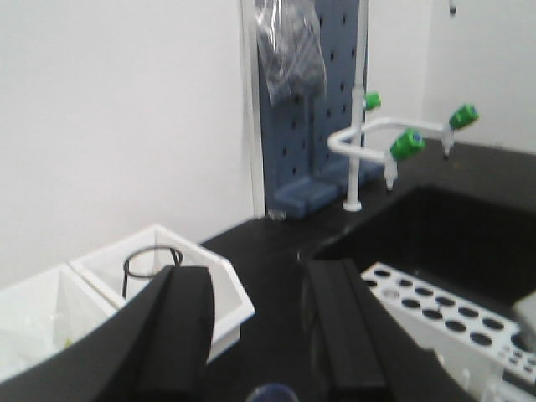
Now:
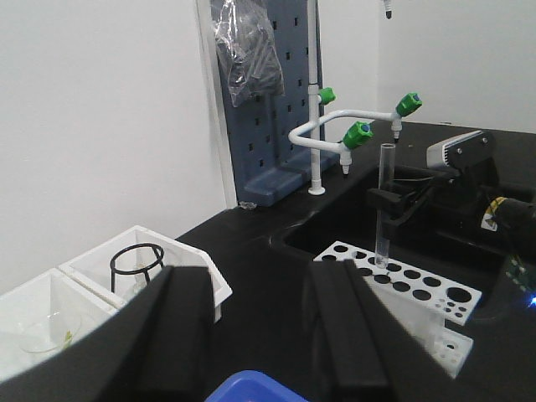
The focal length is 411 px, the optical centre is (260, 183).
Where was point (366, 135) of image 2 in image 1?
[417, 145]
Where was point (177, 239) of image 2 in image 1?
[200, 244]
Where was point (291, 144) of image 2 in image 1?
[327, 152]
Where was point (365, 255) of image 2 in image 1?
[411, 284]
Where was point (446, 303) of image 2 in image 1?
[512, 353]
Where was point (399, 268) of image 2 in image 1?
[453, 304]
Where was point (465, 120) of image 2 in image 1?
[521, 144]
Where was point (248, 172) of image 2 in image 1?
[279, 178]
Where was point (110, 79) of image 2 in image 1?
[142, 65]
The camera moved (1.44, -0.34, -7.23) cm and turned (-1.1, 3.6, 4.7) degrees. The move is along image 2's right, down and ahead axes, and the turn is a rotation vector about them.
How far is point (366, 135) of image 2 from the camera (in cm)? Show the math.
In image 1: (417, 145)
Lens distortion: small
With the camera's turn undone = (417, 145) rotated by (1.1, -3.6, -4.7) degrees = (385, 126)
Shift in x = 385 - 366 = 19 px
Pixels from centre = 385 - 260 = 125 px
Depth = (focal length * move right - pixels from centre * move ahead) / shift = (411 * 1.44 - 125 * (-7.23)) / 19 = (591.84 - (-903.75)) / 19 = 1495.59 / 19 = 78.7 cm
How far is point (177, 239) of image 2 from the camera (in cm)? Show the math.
In image 1: (200, 244)
Lens distortion: small
With the camera's turn undone = (200, 244) rotated by (1.1, -3.6, -4.7) degrees = (179, 242)
Shift in y = 242 - 239 = 3 px, too small to triangulate
Depth by eye: about 93.3 cm
